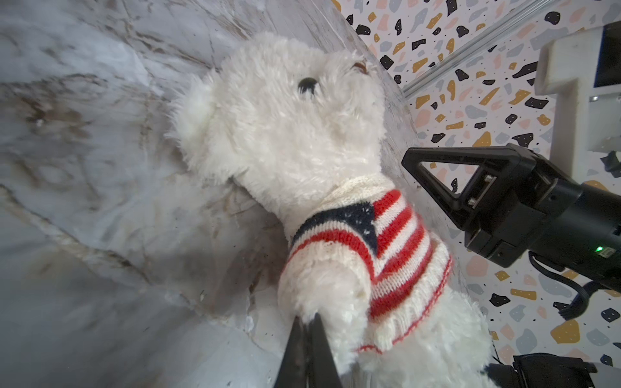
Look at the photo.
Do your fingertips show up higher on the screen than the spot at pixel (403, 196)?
No.
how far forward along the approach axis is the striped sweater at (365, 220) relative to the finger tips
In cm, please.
4.1 cm.
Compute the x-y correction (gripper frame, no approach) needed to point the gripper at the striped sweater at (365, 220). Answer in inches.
1.3 in to the right / 1.0 in up.
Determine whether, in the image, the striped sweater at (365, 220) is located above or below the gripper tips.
Above.
